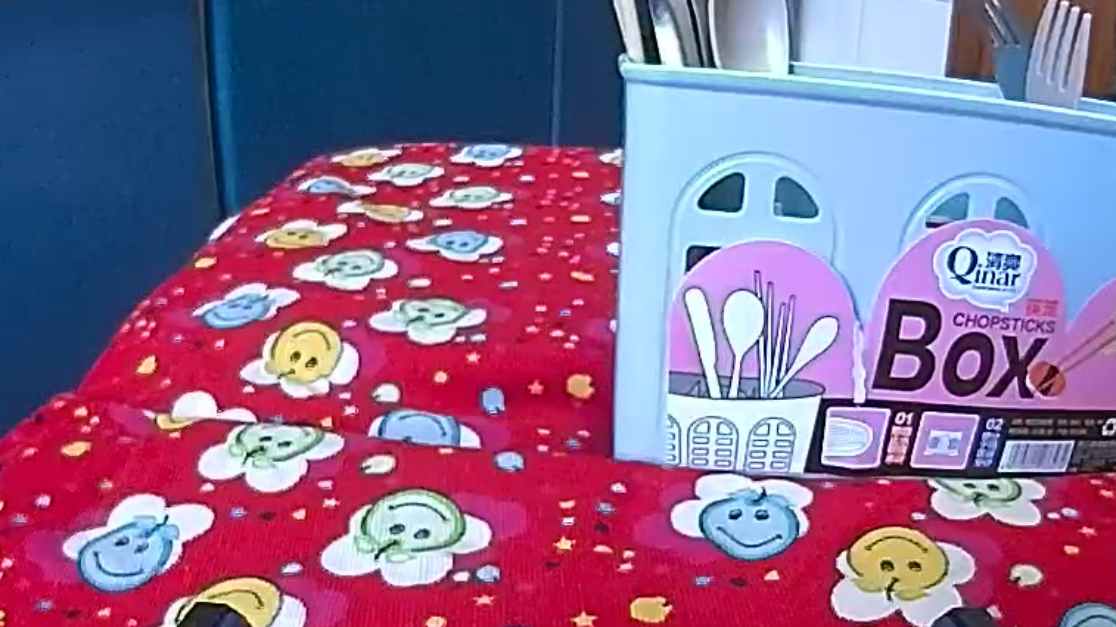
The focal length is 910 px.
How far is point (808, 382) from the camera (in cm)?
24.5
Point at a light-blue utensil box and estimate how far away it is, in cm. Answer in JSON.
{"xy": [858, 269], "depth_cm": 23.3}
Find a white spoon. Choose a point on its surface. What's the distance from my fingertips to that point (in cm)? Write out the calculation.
Where the fingertips would meet: pixel (595, 601), depth ≈ 13.1 cm
White spoon: pixel (695, 303), depth ≈ 23.9 cm
Forward = object depth − fingertip depth = 23.9 − 13.1 = 10.8 cm
Right of the fingertips ≈ 2.6 cm
Down from the fingertips ≈ -5.1 cm
Distance = √(forward² + right² + down²) = √(10.8² + 2.6² + (-5.1)²) = 12.2 cm
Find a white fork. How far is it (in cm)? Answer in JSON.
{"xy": [1072, 56], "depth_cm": 22.8}
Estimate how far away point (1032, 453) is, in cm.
25.5
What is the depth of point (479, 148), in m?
0.54
